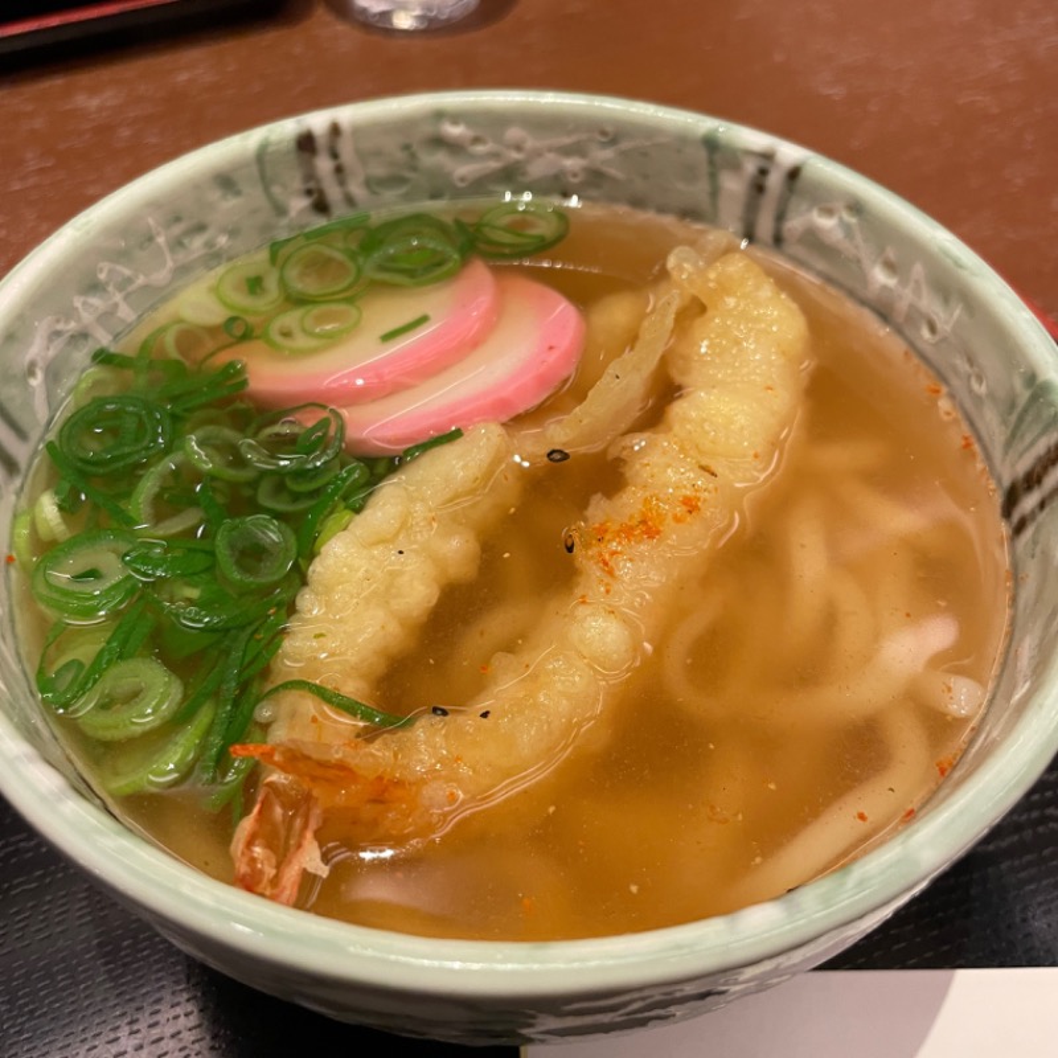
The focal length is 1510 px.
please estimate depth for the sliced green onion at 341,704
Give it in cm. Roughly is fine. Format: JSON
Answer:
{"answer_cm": 22}
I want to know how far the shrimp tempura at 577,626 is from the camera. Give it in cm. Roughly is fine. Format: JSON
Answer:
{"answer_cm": 23}
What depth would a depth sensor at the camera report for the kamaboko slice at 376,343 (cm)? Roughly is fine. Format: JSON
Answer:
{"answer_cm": 27}
